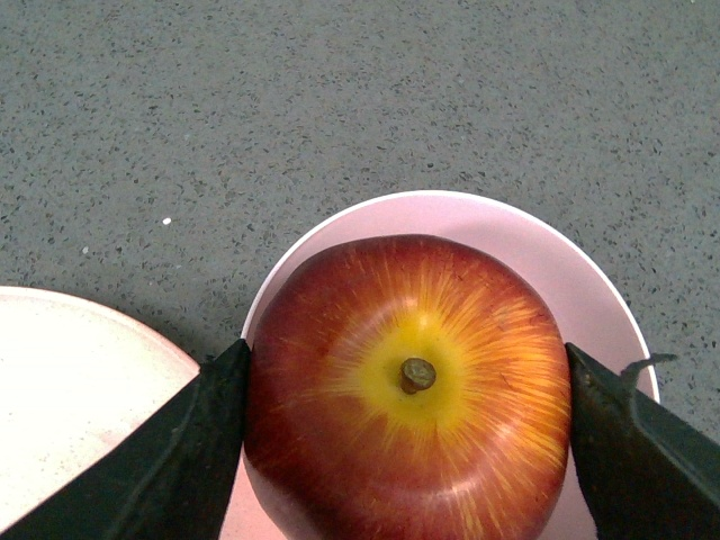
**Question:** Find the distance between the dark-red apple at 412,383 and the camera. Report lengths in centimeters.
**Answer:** 8.2

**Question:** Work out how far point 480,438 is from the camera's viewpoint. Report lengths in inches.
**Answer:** 3.1

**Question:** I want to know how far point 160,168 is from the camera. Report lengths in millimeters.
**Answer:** 206

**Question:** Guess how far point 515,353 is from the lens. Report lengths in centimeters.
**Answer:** 8.6

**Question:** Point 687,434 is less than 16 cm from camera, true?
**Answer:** Yes

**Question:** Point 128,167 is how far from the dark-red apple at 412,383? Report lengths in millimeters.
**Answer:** 183

